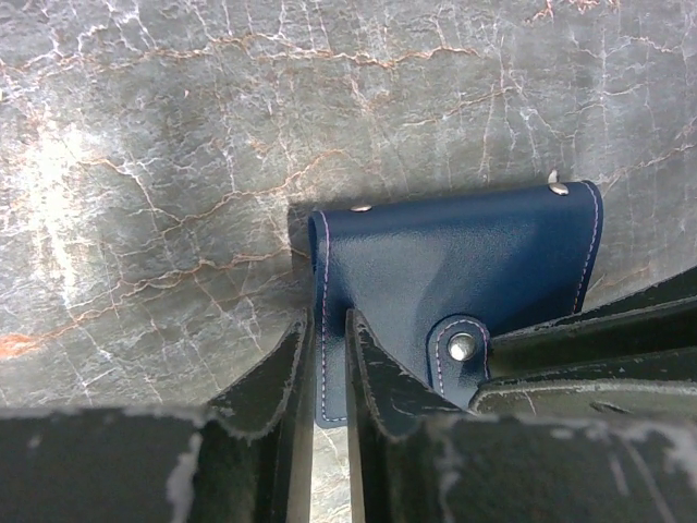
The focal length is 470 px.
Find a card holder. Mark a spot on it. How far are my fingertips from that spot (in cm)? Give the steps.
Where the fingertips would meet: at (330, 322), depth ~ 14.9 cm
Card holder: at (455, 256), depth ~ 15.0 cm
Forward = object depth - fingertip depth = 15.0 - 14.9 = 0.1 cm
Right of the fingertips ~ 4.0 cm
Down from the fingertips ~ -2.1 cm
Distance = sqrt(forward**2 + right**2 + down**2) = sqrt(0.1**2 + 4.0**2 + (-2.1)**2) = 4.5 cm
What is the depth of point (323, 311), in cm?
14.2
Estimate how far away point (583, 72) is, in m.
0.169
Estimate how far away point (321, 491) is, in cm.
17.9
